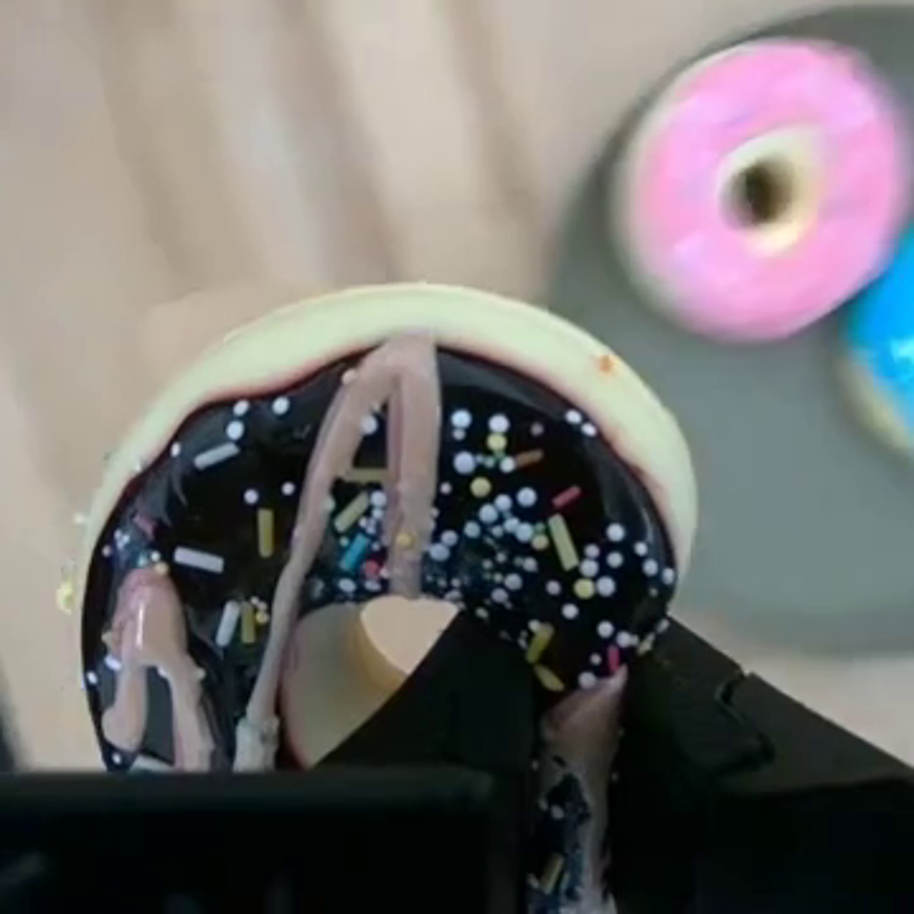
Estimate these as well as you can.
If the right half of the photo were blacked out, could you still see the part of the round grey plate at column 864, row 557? no
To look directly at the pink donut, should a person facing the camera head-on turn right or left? left
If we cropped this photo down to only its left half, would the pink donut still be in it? no
